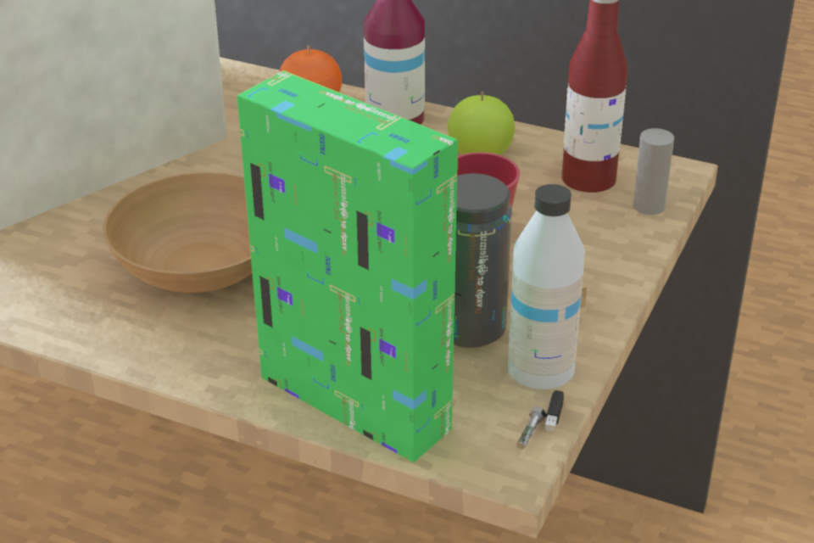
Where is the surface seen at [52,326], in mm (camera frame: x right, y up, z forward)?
(-335, -52, 1289)

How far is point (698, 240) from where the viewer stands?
1.941m

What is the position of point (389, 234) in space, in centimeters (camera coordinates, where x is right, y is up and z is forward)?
(-1.3, 2.8, 101.8)

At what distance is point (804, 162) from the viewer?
10.193 ft

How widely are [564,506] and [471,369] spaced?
106.2 cm

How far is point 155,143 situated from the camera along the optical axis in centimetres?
150.6

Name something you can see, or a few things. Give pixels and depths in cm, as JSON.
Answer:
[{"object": "box", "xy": [352, 259], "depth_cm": 106.1}, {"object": "bowl", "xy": [183, 232], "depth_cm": 140.0}]

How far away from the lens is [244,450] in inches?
92.33

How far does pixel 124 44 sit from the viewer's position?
4.657 ft

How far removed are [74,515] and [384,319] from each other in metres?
1.318

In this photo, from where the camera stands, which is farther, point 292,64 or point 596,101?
point 292,64

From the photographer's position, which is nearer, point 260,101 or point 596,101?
point 260,101

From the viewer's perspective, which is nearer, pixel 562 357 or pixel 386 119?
pixel 386 119

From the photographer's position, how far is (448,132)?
1.514m

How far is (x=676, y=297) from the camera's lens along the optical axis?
6.595ft

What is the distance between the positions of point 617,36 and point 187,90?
47.1 centimetres

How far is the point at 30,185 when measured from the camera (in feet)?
4.661

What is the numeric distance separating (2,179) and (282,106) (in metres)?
0.477
